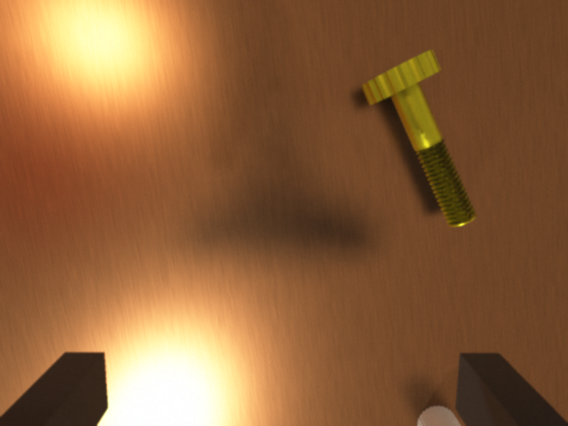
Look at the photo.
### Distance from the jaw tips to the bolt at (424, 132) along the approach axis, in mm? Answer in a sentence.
In the pointing direction, the distance still to close between the jaws and the bolt at (424, 132) is 61 mm.

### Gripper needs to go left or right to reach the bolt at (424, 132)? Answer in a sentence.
From the hand's current position, the bolt at (424, 132) is to the right.

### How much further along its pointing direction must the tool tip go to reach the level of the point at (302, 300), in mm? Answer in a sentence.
Ignoring sideways offset, the point at (302, 300) is ahead of the fingertips along the approach axis by 79 mm.

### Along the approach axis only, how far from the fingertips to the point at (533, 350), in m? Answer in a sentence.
The approach depth from the fingertips to the point at (533, 350) is about 0.08 m.

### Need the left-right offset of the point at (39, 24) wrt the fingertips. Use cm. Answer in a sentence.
The left/right gap between the gripper fingers and the point at (39, 24) measures 10 cm to the left.

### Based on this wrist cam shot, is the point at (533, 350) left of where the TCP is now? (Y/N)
N

